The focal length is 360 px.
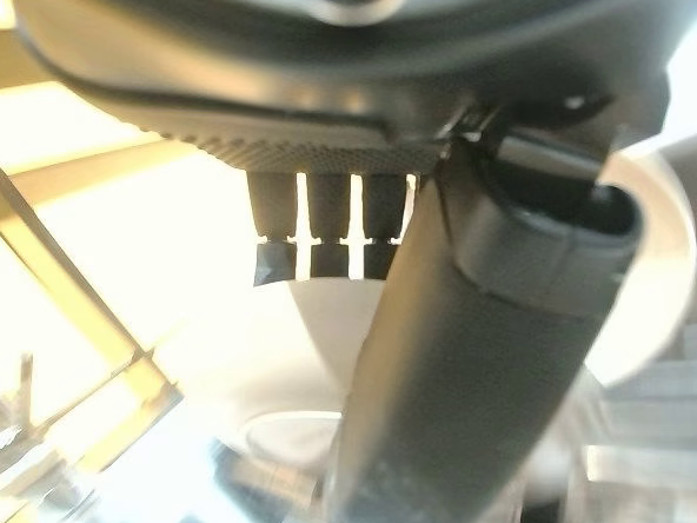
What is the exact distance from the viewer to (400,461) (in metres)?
0.07

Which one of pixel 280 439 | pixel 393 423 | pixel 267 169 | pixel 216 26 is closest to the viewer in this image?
pixel 216 26

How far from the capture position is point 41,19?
44mm

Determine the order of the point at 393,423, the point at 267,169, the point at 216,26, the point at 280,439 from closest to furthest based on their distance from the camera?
the point at 216,26
the point at 393,423
the point at 267,169
the point at 280,439

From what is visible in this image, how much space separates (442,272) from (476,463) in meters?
0.04

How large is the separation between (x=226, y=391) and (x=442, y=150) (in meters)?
0.12

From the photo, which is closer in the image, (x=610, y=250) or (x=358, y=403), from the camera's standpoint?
(x=610, y=250)

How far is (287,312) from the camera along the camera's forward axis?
0.338 ft

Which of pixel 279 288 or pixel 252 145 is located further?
pixel 279 288

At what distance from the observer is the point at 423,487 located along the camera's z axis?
0.07 m

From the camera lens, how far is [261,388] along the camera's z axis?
0.409ft

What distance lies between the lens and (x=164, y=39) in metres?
0.04

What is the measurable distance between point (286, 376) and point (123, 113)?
0.284ft

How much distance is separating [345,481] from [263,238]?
8.1 centimetres

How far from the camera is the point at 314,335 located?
0.10 meters

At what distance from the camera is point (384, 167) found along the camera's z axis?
0.09 meters

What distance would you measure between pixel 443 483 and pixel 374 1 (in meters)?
0.08

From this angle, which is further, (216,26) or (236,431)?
(236,431)

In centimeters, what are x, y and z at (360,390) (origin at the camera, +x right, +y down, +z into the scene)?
(0.3, 2.6, 7.2)

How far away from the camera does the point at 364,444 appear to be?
0.07 m

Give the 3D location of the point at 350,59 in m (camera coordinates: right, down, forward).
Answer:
(0.000, -0.025, 0.045)

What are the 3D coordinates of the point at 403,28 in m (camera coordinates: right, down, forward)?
(0.007, -0.027, 0.043)

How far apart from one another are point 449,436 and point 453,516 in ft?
0.09
